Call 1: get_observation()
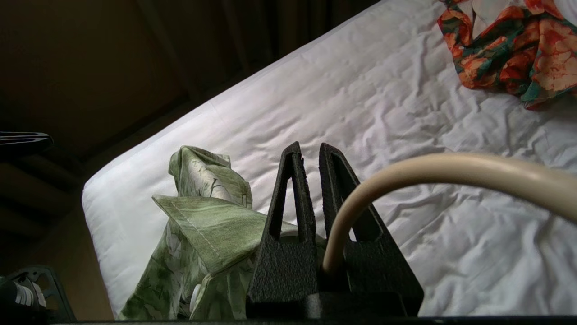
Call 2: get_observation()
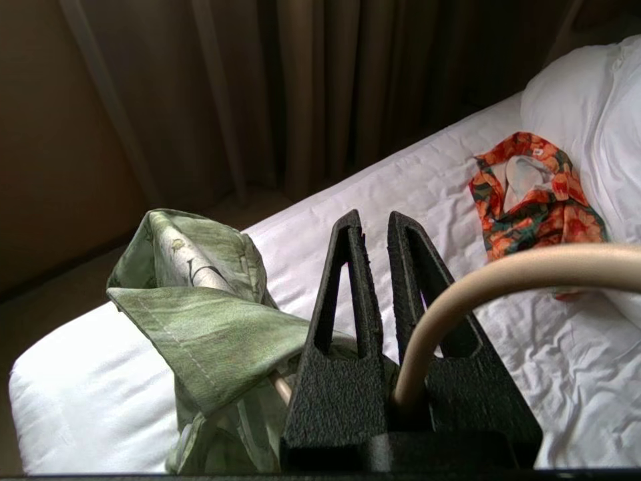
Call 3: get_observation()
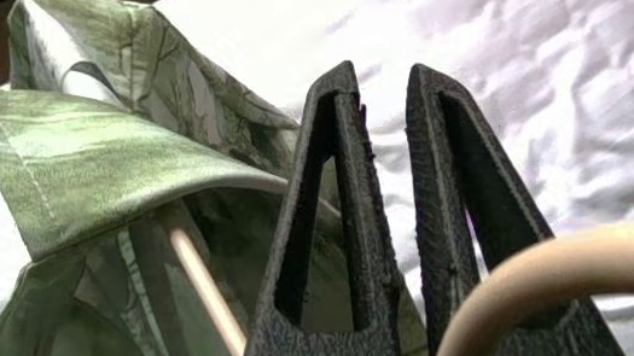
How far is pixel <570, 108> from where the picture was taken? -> ~0.756 meters.
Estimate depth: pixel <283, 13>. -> ~0.826 meters.
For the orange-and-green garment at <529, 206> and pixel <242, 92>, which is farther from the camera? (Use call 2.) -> Pixel <242, 92>.
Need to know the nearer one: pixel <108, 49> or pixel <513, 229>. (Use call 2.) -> Pixel <513, 229>.
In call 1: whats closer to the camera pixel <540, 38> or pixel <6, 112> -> Pixel <540, 38>.
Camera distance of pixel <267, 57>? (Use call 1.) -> ~1.823 meters.
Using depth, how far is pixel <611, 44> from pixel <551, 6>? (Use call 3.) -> ~0.074 meters.
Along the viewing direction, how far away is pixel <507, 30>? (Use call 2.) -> ~1.888 meters.
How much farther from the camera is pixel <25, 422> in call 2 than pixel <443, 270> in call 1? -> 0.224 meters.
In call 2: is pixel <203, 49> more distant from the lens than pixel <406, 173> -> Yep.
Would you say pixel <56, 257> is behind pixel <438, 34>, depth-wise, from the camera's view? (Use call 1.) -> Yep.
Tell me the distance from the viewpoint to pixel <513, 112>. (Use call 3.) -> ~0.761 meters.
